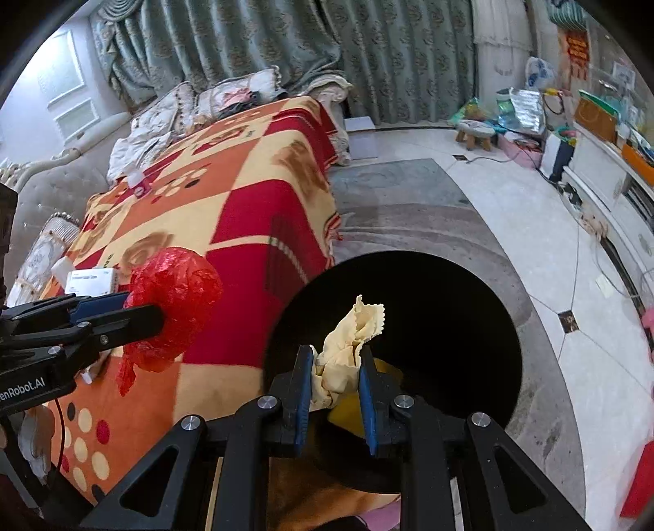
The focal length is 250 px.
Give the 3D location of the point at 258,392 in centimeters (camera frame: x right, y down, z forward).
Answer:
(-5.1, 7.5, 17.0)

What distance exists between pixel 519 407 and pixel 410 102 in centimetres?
211.2

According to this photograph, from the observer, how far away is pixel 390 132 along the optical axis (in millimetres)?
1582

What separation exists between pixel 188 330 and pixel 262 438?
8.1 cm

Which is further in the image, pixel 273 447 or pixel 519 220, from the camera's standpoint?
pixel 519 220

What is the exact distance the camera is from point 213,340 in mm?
192

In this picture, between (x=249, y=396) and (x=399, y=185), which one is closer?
(x=249, y=396)

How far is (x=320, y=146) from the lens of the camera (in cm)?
62.8

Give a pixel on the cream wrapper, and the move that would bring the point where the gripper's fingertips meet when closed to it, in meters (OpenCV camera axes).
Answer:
(348,343), offset (0.007, -0.012, -0.016)

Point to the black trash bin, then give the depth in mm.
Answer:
[450,311], 229 mm

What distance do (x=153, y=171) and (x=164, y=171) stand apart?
13.3 centimetres

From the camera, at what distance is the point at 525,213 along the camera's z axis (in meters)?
0.868

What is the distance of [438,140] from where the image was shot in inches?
55.51

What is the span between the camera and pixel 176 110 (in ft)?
4.122

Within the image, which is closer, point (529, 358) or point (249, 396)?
point (249, 396)

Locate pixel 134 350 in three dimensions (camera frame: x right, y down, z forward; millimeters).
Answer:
(-114, 35, 112)

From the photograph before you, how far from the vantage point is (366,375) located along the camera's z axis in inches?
3.67

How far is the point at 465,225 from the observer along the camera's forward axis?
875 mm

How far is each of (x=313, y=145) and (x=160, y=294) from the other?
0.568 m
